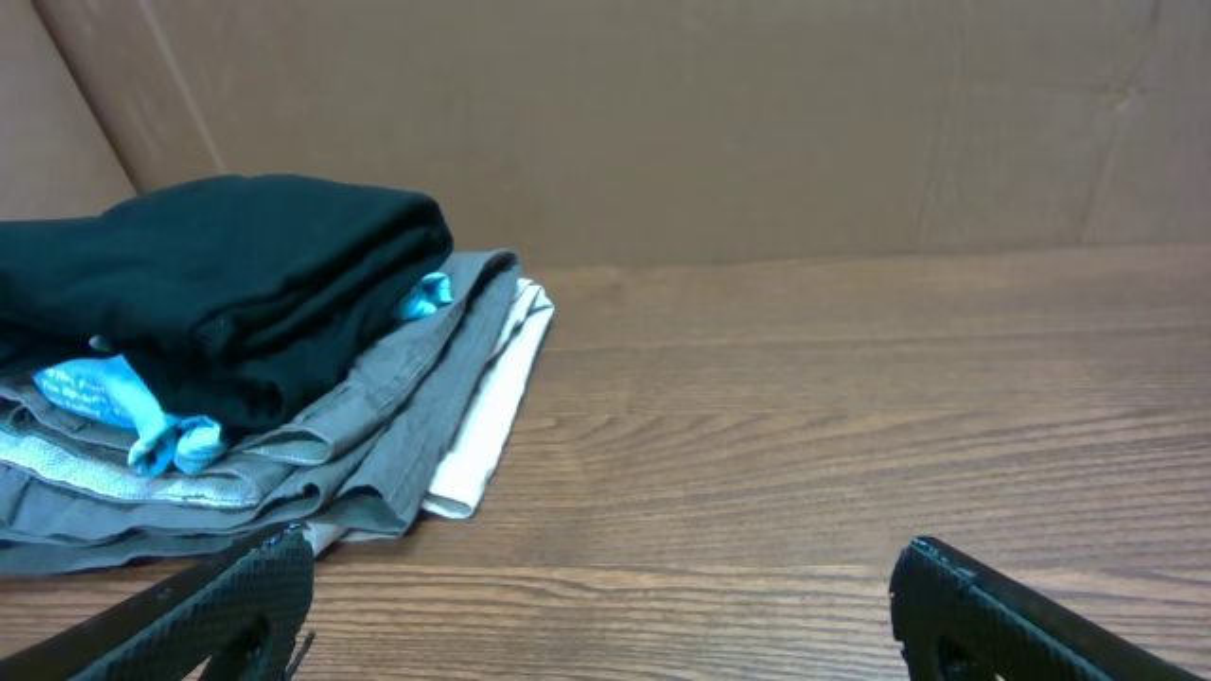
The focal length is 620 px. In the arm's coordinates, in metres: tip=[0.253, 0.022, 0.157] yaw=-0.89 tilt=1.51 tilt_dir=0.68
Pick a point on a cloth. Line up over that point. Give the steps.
Cloth: pixel (360, 483)
Going straight down, the gripper lands: below the image
Offset right in the image ≈ -0.127 m
Offset up in the image ≈ 0.155 m
Image right, in the arm's axes = (cos(yaw), sin(yaw)) = (cos(-0.89), sin(-0.89)) = (0.629, -0.777)
Image up, in the arm's axes = (-sin(yaw), cos(yaw)) = (0.777, 0.629)
Move = offset right × image right + offset up × image up = -0.127 × (0.629, -0.777) + 0.155 × (0.777, 0.629) = (0.041, 0.196) m
Target = tip + move = (0.253, 0.022) + (0.041, 0.196) = (0.294, 0.218) m
Distance to move = √(0.041² + 0.196²) = 0.200 m
Lined up to begin with (within 0.02 m)? 0.200 ≥ 0.02, so no
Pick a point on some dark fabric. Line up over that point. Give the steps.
Dark fabric: pixel (237, 277)
Going straight down, the gripper lands: below the image
Offset right in the image ≈ -0.196 m
Offset up in the image ≈ 0.227 m
Image right, in the arm's axes = (cos(yaw), sin(yaw)) = (cos(-0.89), sin(-0.89)) = (0.629, -0.777)
Image up, in the arm's axes = (-sin(yaw), cos(yaw)) = (0.777, 0.629)
Move = offset right × image right + offset up × image up = -0.196 × (0.629, -0.777) + 0.227 × (0.777, 0.629) = (0.053, 0.295) m
Target = tip + move = (0.253, 0.022) + (0.053, 0.295) = (0.306, 0.317) m
Distance to move = √(0.053² + 0.295²) = 0.300 m
Lined up to begin with (within 0.02 m)? 0.300 ≥ 0.02, so no
